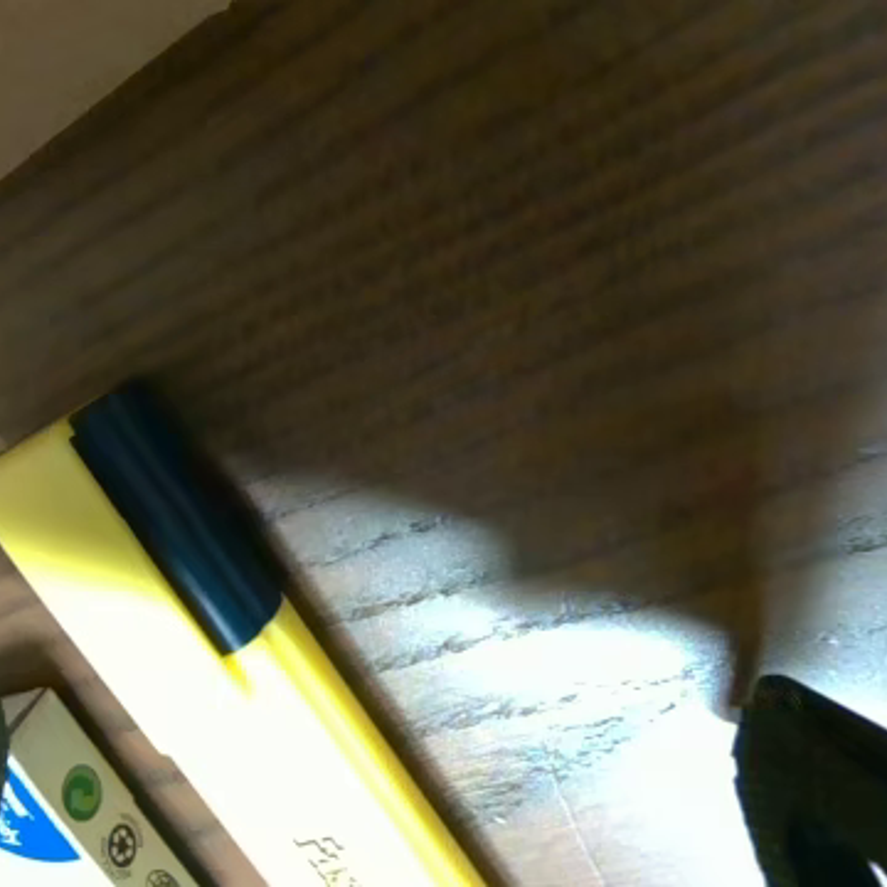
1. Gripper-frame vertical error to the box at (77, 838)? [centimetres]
The gripper should go 2.7 centimetres down.
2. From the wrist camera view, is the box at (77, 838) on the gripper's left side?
Yes
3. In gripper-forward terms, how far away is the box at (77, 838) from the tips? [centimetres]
About 0.7 centimetres, forward only.
